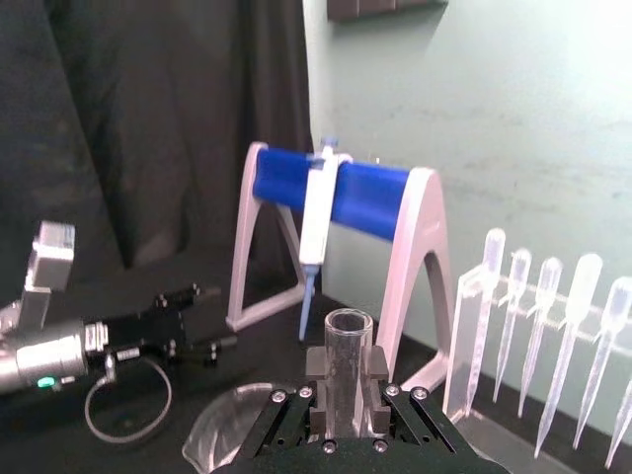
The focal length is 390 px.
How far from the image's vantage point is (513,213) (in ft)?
2.334

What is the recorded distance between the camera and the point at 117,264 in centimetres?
81.7

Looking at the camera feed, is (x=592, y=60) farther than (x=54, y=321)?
No

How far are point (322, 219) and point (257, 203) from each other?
18.3 centimetres

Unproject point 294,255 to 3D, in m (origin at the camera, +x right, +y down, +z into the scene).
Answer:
(-0.036, 0.031, 0.675)

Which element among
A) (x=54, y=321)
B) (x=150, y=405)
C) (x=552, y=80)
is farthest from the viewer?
(x=54, y=321)

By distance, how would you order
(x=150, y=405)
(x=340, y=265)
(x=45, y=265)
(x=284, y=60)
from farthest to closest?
(x=340, y=265)
(x=284, y=60)
(x=150, y=405)
(x=45, y=265)

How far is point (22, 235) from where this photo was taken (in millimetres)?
689

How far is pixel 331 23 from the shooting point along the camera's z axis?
2.854 ft

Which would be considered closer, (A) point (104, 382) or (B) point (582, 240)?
(A) point (104, 382)

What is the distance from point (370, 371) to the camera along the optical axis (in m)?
0.147

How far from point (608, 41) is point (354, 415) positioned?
2.150ft

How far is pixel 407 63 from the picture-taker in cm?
77.4

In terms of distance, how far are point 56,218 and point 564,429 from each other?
0.840 meters

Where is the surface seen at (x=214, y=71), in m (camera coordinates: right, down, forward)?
(-0.215, -0.356, 0.828)

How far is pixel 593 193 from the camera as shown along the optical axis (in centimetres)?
61.1

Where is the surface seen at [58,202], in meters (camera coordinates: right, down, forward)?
(-0.473, -0.064, 0.710)

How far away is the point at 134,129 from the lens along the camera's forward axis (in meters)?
0.770

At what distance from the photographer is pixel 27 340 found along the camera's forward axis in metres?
0.367

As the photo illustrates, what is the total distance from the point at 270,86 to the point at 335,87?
0.155 meters

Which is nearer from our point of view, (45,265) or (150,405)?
(45,265)

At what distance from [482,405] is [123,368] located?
0.464 m

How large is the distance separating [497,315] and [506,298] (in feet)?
1.727
